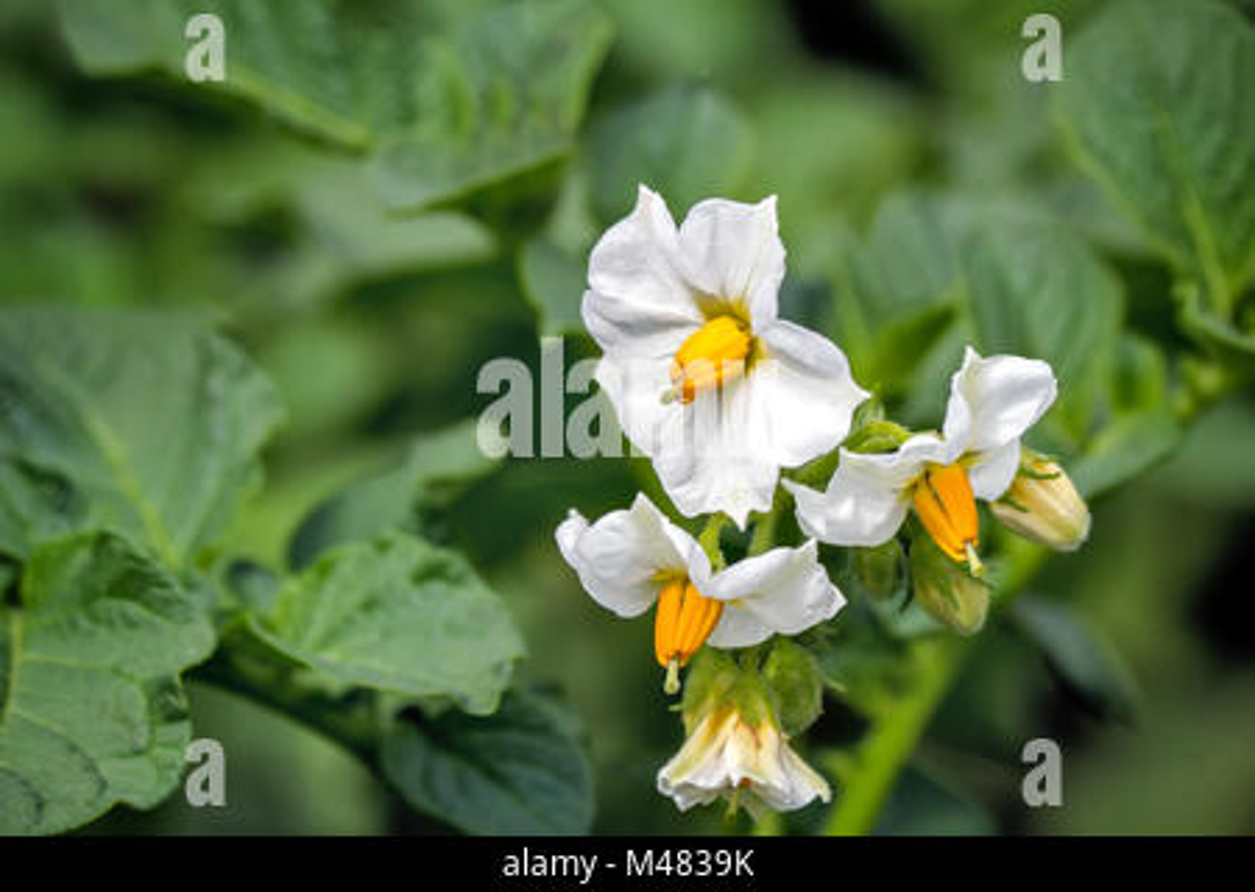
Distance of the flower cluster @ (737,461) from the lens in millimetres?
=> 194
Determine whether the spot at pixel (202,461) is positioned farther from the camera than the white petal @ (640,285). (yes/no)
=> yes
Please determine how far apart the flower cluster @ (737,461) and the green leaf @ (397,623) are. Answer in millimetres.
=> 35
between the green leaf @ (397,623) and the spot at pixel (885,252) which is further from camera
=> spot at pixel (885,252)
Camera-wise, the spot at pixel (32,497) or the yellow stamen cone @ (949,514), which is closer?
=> yellow stamen cone @ (949,514)
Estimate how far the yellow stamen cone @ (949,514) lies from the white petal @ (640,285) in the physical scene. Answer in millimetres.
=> 30
